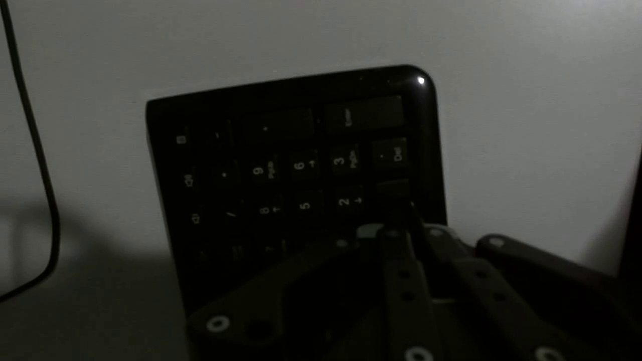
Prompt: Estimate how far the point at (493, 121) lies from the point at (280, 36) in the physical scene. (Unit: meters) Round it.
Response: 0.11m

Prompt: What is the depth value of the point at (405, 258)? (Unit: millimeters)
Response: 107mm

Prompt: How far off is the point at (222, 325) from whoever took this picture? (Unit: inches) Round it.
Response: 3in

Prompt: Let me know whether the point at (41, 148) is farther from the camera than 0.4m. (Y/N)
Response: N

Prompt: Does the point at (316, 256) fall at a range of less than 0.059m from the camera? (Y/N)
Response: N

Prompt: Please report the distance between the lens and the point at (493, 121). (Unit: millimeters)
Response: 176mm

